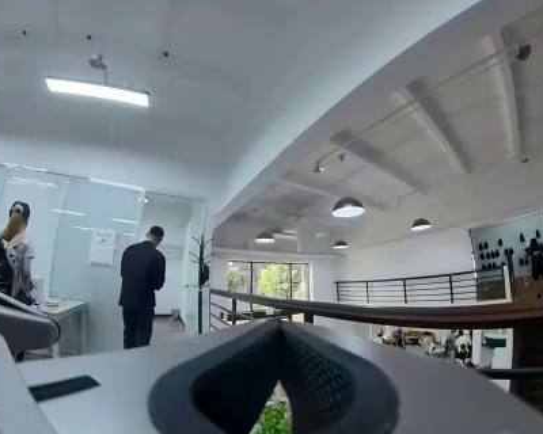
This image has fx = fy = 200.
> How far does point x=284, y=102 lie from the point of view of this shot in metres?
1.89m
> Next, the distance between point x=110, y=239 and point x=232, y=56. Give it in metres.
2.93m
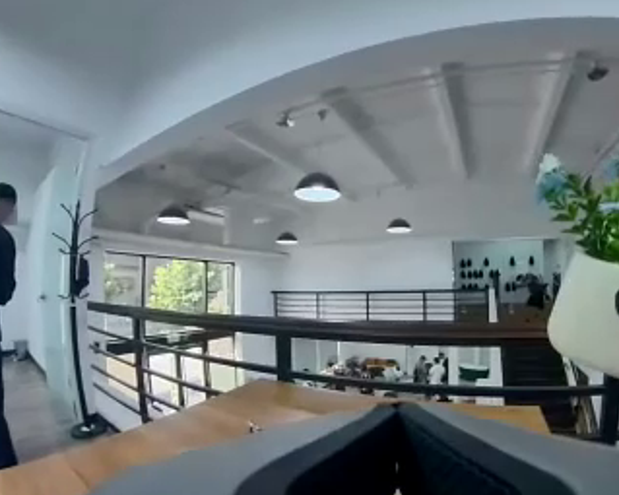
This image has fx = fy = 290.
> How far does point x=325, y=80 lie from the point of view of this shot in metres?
1.43m
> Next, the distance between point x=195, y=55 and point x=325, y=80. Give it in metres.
1.31m
